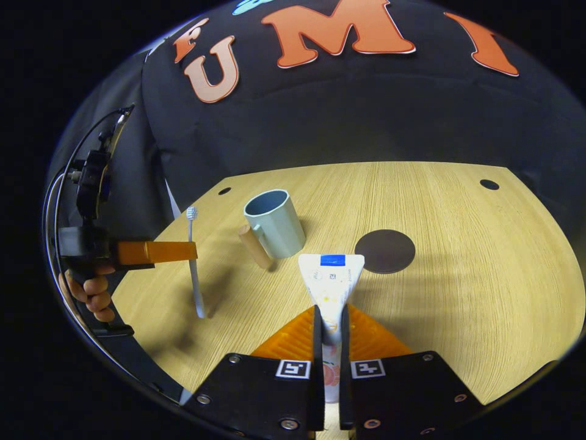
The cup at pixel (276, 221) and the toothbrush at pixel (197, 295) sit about 18.7 cm from each other.
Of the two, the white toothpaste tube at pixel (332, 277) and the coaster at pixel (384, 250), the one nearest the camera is the white toothpaste tube.
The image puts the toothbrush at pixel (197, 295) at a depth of 26.6 cm.
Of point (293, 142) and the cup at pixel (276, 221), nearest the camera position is the cup at pixel (276, 221).
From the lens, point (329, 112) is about 48.8 cm away.
